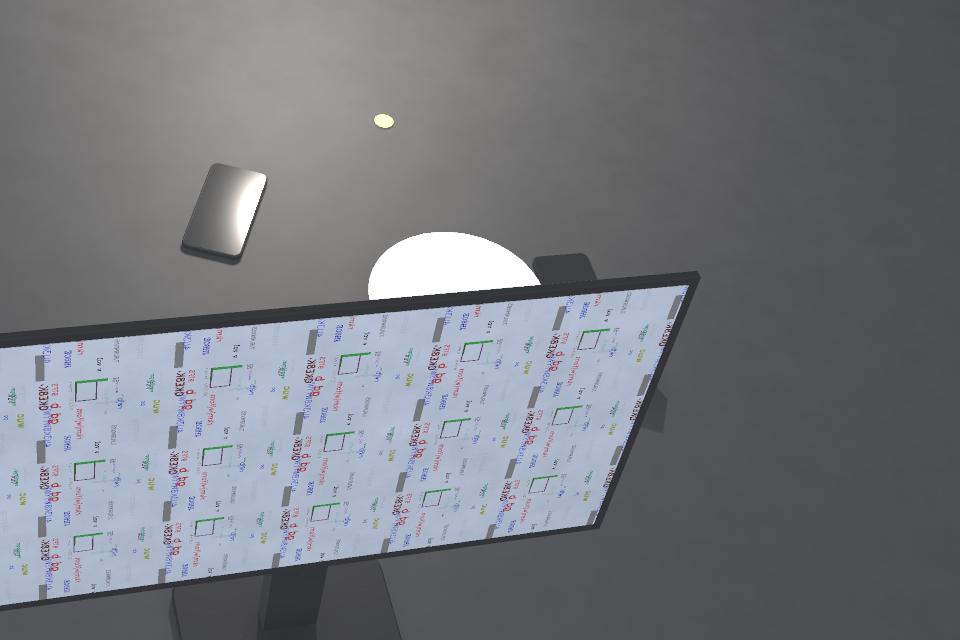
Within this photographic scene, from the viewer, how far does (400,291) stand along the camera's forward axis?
2.078m

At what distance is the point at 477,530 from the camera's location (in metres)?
1.679

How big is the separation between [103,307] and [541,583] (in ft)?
1.961

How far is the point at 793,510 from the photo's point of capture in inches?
77.63

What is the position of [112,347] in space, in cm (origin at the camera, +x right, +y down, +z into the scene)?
(-28.3, 2.1, 132.7)

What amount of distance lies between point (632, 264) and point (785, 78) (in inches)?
19.15

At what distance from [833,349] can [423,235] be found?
530 mm

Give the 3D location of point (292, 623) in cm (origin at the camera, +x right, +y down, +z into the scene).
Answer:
(-18.9, 30.6, 173.8)

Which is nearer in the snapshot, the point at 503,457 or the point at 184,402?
the point at 184,402

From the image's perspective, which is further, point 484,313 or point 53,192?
point 53,192

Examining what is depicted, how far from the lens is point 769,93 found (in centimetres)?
247.0

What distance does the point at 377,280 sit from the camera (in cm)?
207.0

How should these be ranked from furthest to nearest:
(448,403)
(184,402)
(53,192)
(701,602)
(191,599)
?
(53,192), (701,602), (191,599), (448,403), (184,402)

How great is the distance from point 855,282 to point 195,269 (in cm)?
84.7

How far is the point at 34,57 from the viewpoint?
224.4 centimetres

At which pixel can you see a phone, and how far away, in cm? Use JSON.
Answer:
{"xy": [225, 211], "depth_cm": 211.1}

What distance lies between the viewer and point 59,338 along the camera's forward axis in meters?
1.303

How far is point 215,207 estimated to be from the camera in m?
2.113
